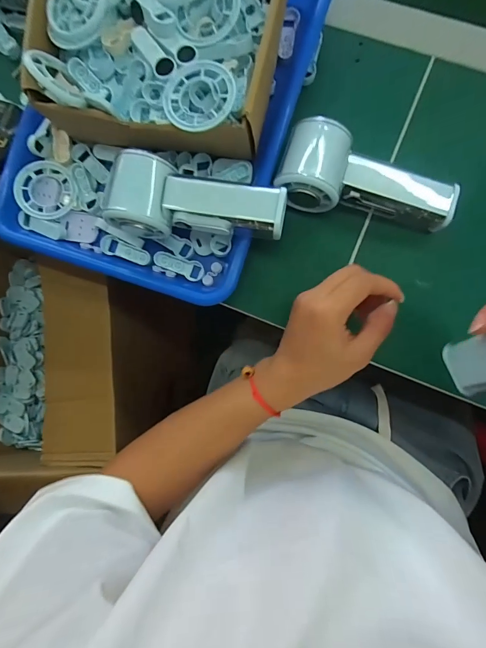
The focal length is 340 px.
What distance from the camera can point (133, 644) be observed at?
15.5 cm

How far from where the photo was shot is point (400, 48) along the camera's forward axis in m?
0.326

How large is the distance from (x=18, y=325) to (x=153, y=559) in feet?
2.280

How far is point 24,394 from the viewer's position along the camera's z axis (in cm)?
71.3

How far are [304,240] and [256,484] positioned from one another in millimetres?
232

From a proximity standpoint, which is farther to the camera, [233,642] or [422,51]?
[422,51]

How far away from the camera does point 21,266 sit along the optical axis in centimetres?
74.8

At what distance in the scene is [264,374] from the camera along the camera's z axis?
0.931 feet

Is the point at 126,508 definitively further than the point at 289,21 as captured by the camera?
No

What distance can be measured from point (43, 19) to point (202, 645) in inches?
17.26

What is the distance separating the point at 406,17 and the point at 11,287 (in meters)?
0.804

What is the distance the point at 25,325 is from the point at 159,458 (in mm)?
610

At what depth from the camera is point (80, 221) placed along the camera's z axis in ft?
1.119

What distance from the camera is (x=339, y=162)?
28.8 cm

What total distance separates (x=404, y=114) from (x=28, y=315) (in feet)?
2.534

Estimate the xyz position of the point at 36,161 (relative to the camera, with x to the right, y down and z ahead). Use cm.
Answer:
(-20.3, -15.9, 33.4)

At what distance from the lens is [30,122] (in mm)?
331

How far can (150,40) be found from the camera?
27.0cm

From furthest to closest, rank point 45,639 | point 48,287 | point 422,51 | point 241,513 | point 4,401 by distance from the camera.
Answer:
point 4,401 → point 48,287 → point 422,51 → point 241,513 → point 45,639

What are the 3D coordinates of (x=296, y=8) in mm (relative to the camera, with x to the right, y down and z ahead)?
(51, -302, 326)

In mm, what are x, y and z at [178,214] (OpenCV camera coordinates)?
(-55, -93, 289)

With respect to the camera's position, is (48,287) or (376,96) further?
(48,287)

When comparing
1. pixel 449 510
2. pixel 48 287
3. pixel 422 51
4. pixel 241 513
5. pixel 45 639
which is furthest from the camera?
pixel 48 287
